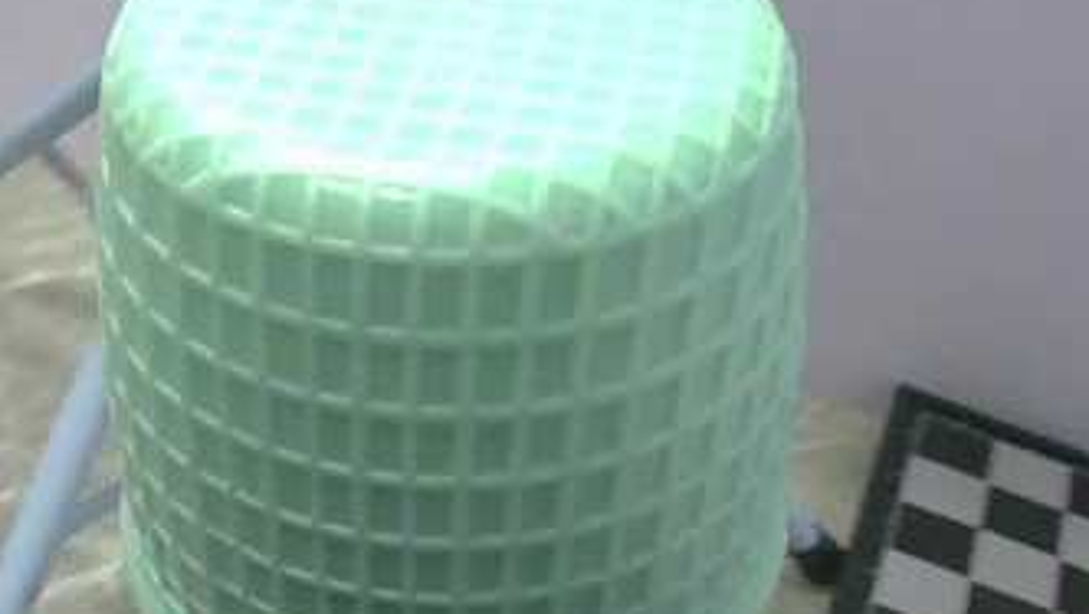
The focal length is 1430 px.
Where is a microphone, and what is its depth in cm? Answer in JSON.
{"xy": [451, 139], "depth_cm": 6.7}
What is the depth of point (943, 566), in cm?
59.3
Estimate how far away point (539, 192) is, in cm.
6.7
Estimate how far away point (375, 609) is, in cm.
8.1
